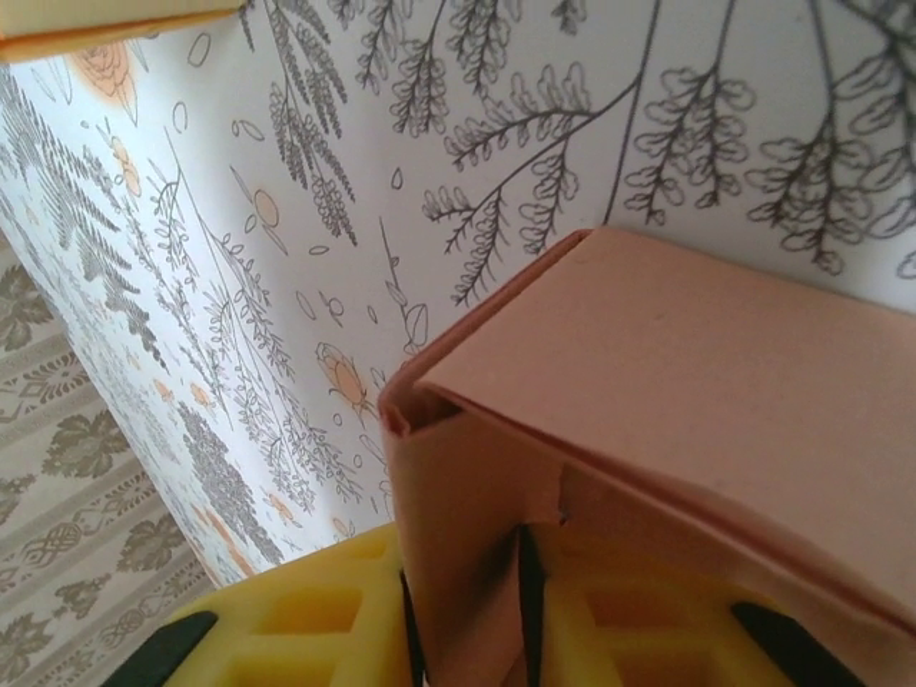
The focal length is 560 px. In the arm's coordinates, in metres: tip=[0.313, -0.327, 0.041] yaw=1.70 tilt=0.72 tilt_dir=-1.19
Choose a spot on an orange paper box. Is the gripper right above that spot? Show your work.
Orange paper box: at (697, 408)
Where the gripper would land: (473, 548)
Gap right in the picture: about 0.027 m
Gap up in the picture: about 0.044 m
Picture right, in the arm's axes = (cos(yaw), sin(yaw)) = (cos(1.70), sin(1.70)) = (-0.129, 0.992)
Picture up, in the arm's axes = (-sin(yaw), cos(yaw)) = (-0.992, -0.129)
Move = gap right * picture right + gap up * picture up = 0.027 * (-0.129, 0.992) + 0.044 * (-0.992, -0.129) = (-0.047, 0.021) m
Target = tip + move = (0.313, -0.327) + (-0.047, 0.021) = (0.266, -0.306) m
Length of the move = sqrt((-0.047)^2 + 0.021^2) = 0.051 m
Lined up (within 0.02 m)? 0.051 >= 0.02, so no
